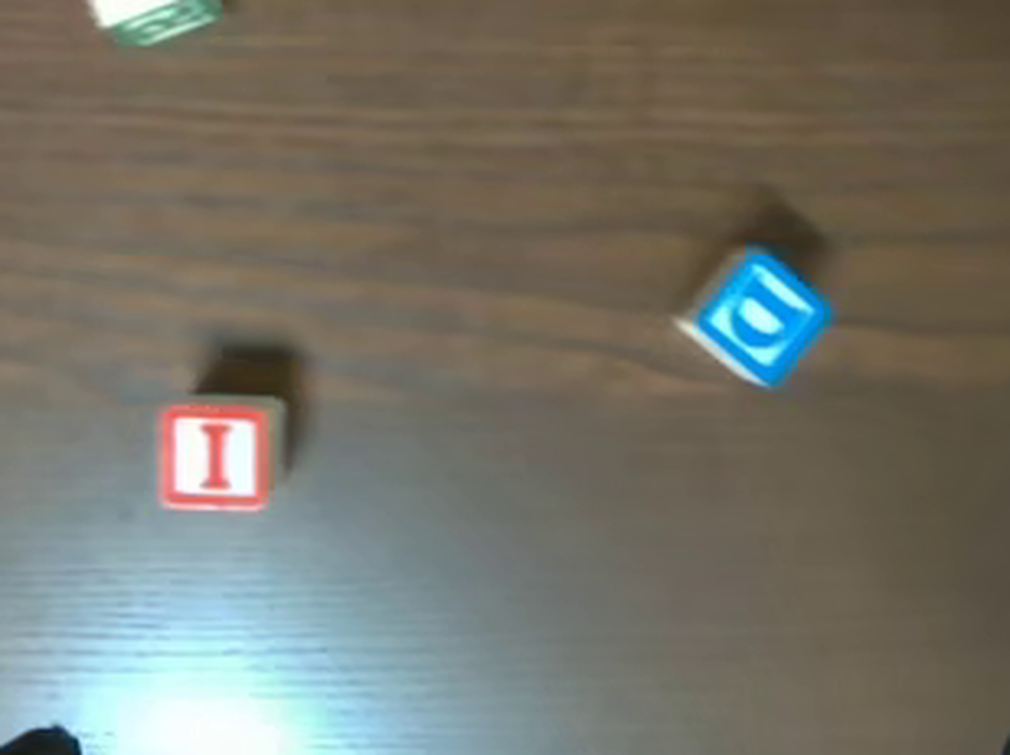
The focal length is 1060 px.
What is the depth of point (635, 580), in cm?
34.7
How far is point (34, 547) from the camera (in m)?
0.338
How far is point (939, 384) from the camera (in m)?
0.343
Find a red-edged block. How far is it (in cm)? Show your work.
Pixel: (220, 436)
Endpoints: (161, 454), (279, 454)
Size in pixels = 279 - 161 = 118 px
Actual size ≈ 3.4 cm
Depth = focal length · actual size / size in pixels = 1060 · 3.4 / 118 = 30.5 cm
